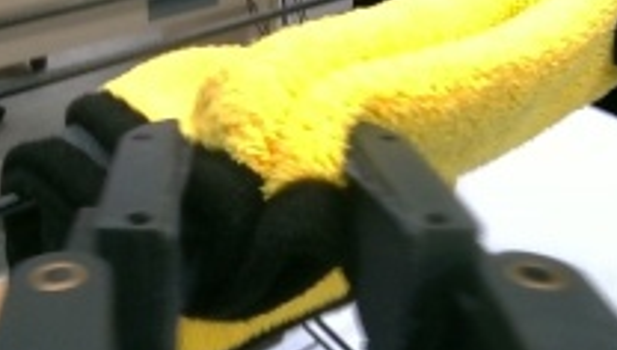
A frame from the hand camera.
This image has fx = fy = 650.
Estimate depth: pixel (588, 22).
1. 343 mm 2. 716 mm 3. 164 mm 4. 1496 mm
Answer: 3
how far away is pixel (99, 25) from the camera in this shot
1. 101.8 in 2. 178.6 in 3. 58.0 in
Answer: 3
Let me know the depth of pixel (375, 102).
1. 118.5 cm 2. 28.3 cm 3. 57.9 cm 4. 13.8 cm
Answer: 4
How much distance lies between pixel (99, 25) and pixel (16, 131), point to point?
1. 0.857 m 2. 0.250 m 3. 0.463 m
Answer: 3
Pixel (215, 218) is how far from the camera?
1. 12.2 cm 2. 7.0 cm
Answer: 1
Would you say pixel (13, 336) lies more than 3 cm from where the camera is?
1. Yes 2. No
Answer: 1
